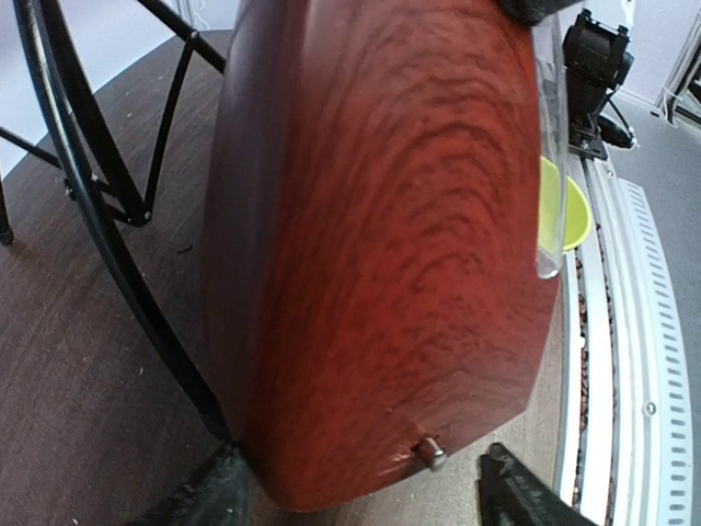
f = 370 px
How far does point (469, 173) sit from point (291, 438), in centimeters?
Approximately 7.1 centimeters.
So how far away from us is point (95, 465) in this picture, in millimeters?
The camera is 180 millimeters from point (95, 465).
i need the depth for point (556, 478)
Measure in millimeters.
Approximately 188 millimeters.
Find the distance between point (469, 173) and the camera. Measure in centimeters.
That's 6.9 centimeters.
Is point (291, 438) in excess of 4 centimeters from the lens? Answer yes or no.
yes
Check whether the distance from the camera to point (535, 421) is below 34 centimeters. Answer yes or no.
yes
